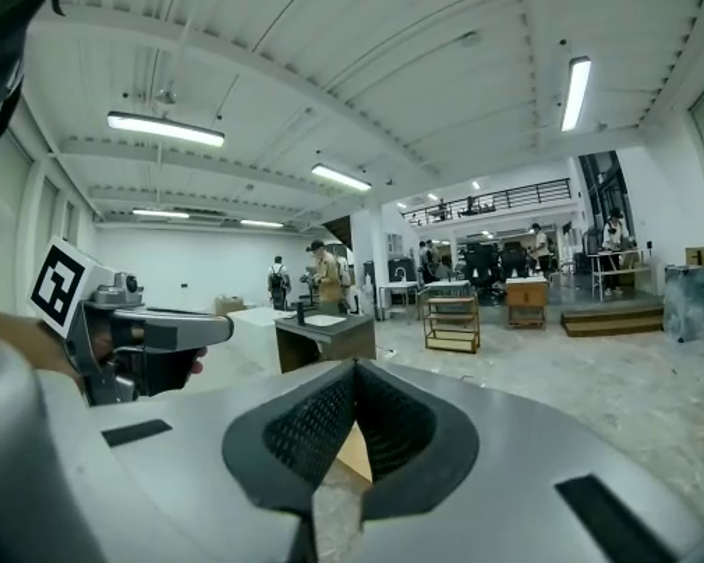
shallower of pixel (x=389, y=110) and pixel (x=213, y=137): Pixel (x=213, y=137)
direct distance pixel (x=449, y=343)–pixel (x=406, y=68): 3.12 meters
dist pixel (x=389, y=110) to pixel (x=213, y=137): 1.90 meters
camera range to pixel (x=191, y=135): 1.49 meters
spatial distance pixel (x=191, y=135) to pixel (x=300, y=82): 1.18 meters
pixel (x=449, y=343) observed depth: 2.61 meters
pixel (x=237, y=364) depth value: 2.69 meters
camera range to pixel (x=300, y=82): 1.36 meters
